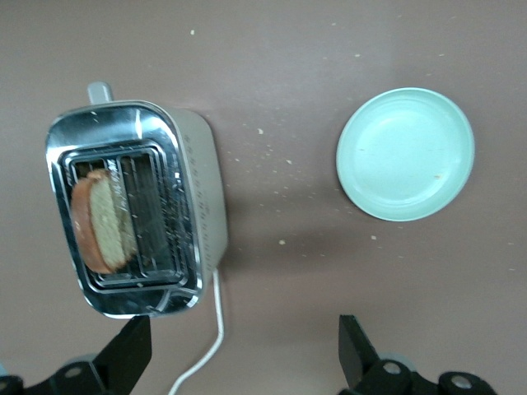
What's the physical length of the bread slice seen at x=101, y=220?
10.7 cm.
45 cm of clearance, enough for the mint-green plate seen at x=405, y=151?
Yes.
need width of the bread slice seen at x=101, y=220
6.2 cm.
What distance is the mint-green plate seen at x=405, y=151 from the camera at?
49.0 cm.
In this picture, how far from the camera is the bread slice seen at x=101, y=220?
31.9 cm.
